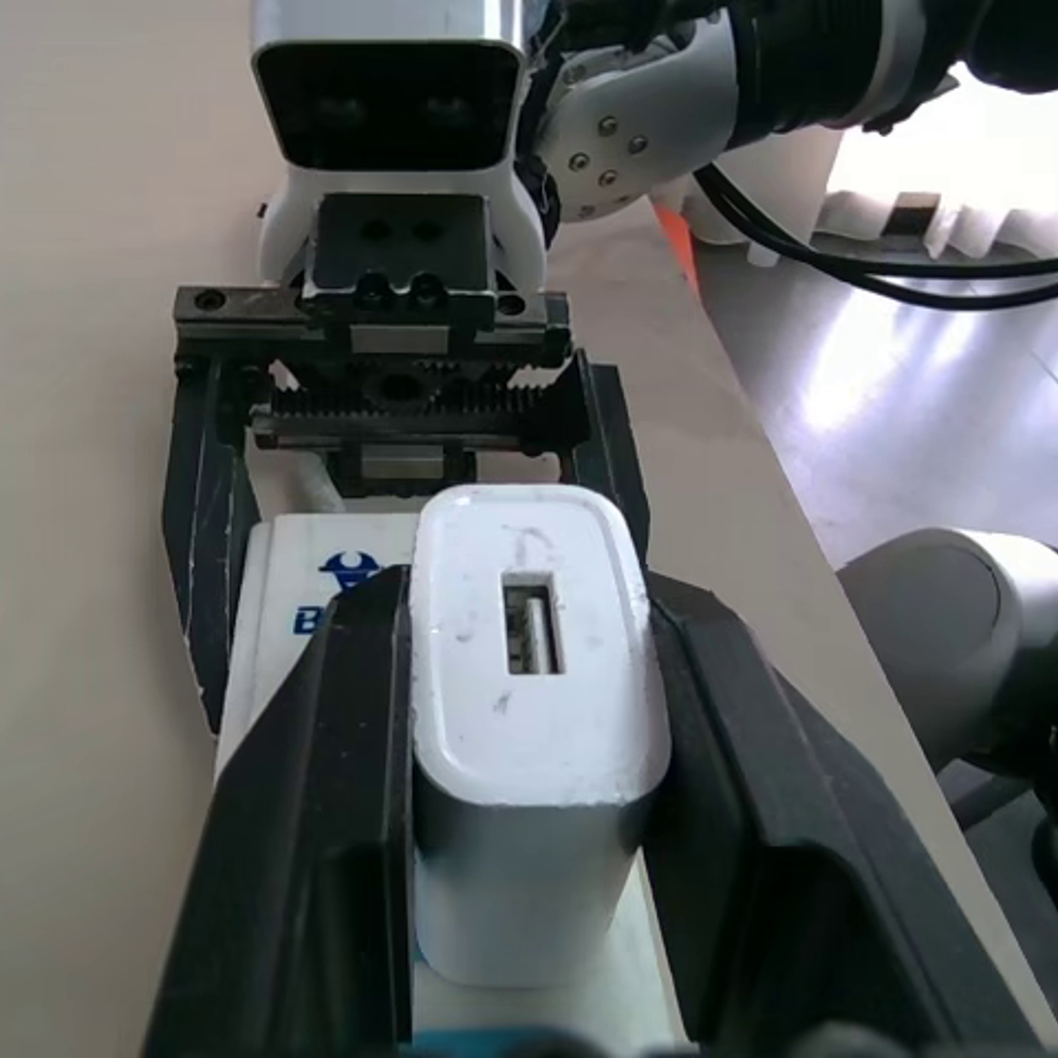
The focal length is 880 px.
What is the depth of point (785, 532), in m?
0.204
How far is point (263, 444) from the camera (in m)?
0.177
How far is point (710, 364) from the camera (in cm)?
25.4
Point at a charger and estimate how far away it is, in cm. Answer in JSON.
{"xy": [527, 717], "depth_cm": 7.5}
